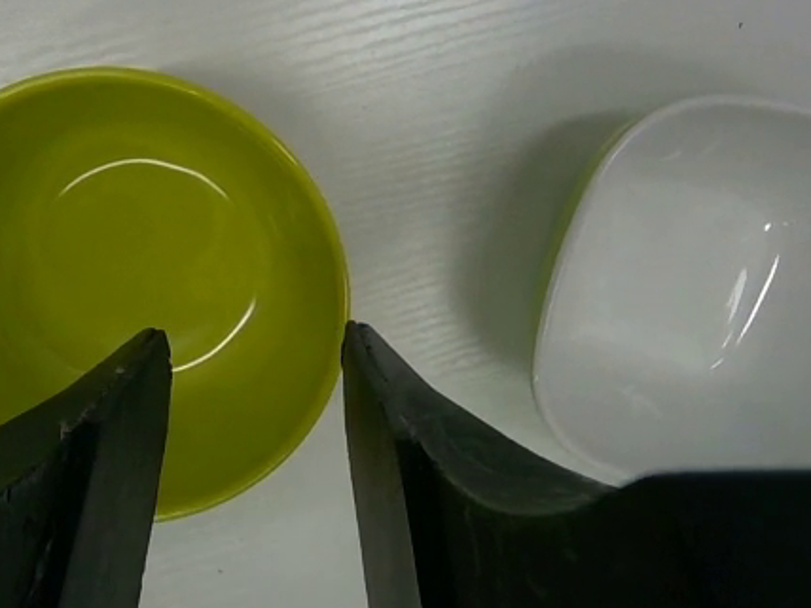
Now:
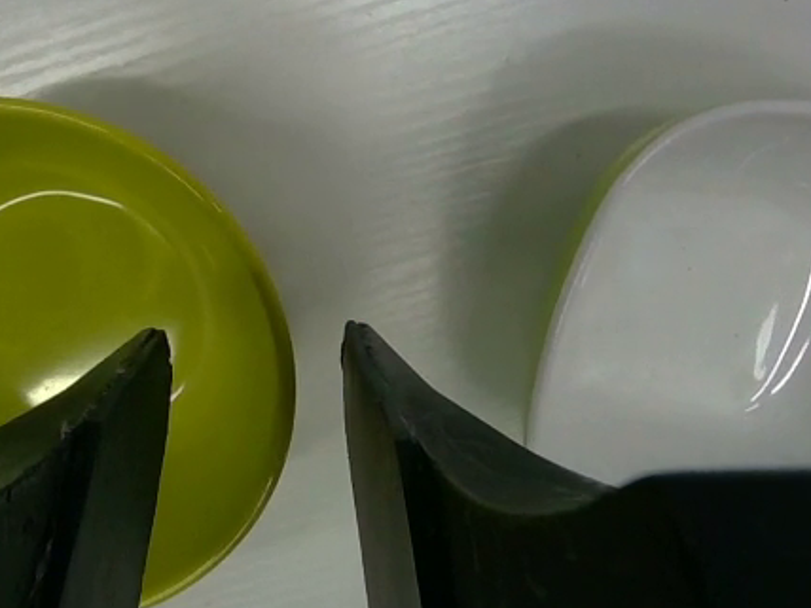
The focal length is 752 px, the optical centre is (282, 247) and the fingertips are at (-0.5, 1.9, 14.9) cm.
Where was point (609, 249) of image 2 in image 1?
[595, 224]
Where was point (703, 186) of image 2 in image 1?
[673, 173]
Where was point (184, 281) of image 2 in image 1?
[246, 243]
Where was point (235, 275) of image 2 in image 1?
[294, 232]
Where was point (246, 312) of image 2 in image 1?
[300, 270]
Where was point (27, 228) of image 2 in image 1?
[108, 194]
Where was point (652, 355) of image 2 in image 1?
[633, 317]
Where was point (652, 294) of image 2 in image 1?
[632, 265]
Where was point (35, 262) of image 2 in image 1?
[116, 223]
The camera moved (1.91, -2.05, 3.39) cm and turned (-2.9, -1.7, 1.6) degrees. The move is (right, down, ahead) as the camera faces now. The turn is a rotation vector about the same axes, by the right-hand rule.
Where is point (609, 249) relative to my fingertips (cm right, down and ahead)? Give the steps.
In image 1: (595, 224)
Lens distortion: small
Without the rotation = (595, 224) rotated by (2.9, 1.7, -1.6) degrees = (621, 176)
Shift in y = 176 - 249 = -73 px
Pixels from centre = 176 - 247 = -71 px
Depth = (focal length * move down - pixels from centre * move ahead) / shift = (752 * (-2.05) - (-71) * 3.39) / (-73) = (-1541.6 - (-240.69)) / (-73) = -1300.91 / (-73) = 17.8 cm
Right of the camera = (x - centre x) * depth / focal length = (609 - 282) * 17.8 / 752 = 7.7 cm
Down from the camera = (y - centre y) * depth / focal length = (249 - 247) * 17.8 / 752 = 0.0 cm
Offset = (right, down, depth) - fingertips = (7.7, 0.0, 17.8) - (-0.5, 1.9, 14.9) = (8.2, -1.9, 2.9) cm
If I closed now, would that point be between the fingertips? no
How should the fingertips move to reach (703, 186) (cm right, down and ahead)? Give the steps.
In image 1: (673, 173)
Lens distortion: small
Without the rotation = (673, 173) rotated by (2.9, 1.7, -1.6) degrees = (702, 121)
Shift in y = 121 - 186 = -65 px
Pixels from centre = 121 - 247 = -126 px
Depth = (focal length * move down - pixels from centre * move ahead) / shift = (752 * (-2.05) - (-126) * 3.39) / (-65) = (-1541.6 - (-427.14)) / (-65) = -1114.46 / (-65) = 17.1 cm
Right of the camera = (x - centre x) * depth / focal length = (703 - 282) * 17.1 / 752 = 9.6 cm
Down from the camera = (y - centre y) * depth / focal length = (186 - 247) * 17.1 / 752 = -1.4 cm
Offset = (right, down, depth) - fingertips = (9.6, -1.4, 17.1) - (-0.5, 1.9, 14.9) = (10.1, -3.3, 2.2) cm
If I closed now, would that point be between the fingertips? no
